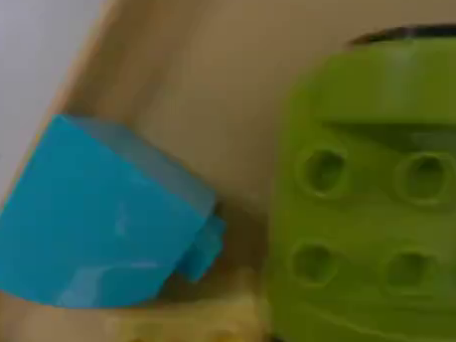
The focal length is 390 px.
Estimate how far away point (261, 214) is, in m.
0.09
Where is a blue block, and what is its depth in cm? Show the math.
Position in the image: (102, 216)
Edge pixels: (17, 183), (172, 271)
Apparent span = √((172 - 17)² + (271 - 183)²) = 178 px
Real span ≈ 2.9 cm
Depth = focal length · real span / apparent span = 390 · 2.9 / 178 = 6.4 cm
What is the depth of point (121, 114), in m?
0.09
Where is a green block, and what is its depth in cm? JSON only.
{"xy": [389, 274], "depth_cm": 6.5}
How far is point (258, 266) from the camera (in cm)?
9.6
